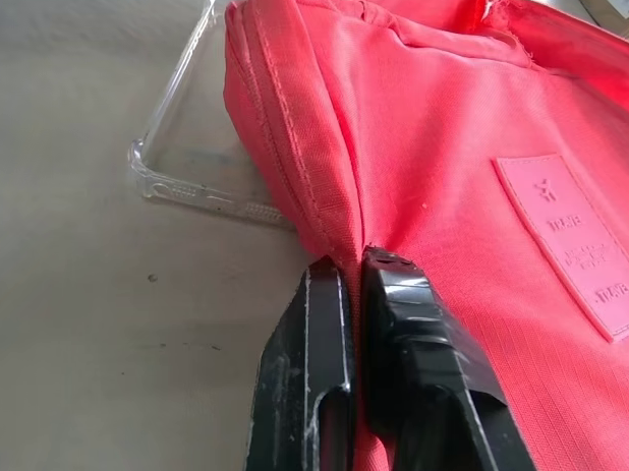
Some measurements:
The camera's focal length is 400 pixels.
* **case (x, y):** (206, 145)
* **the surface at (517, 320) camera range:** 10.6 cm
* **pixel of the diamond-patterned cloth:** not found
* **the surface at (126, 224) z-depth:** 11.8 cm
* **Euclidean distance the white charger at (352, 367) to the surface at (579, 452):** not in frame
